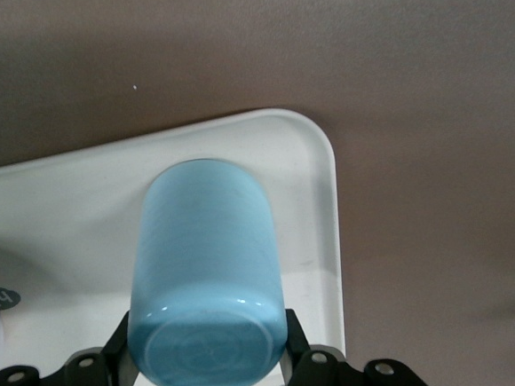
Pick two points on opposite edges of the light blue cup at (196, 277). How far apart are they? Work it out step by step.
Physical size ≈ 5.7 cm
Edges: (134, 277), (280, 277)
Apparent size = 280 - 134 = 146 px
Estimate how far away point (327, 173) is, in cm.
18.9
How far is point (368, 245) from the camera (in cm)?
21.8
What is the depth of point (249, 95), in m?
0.168
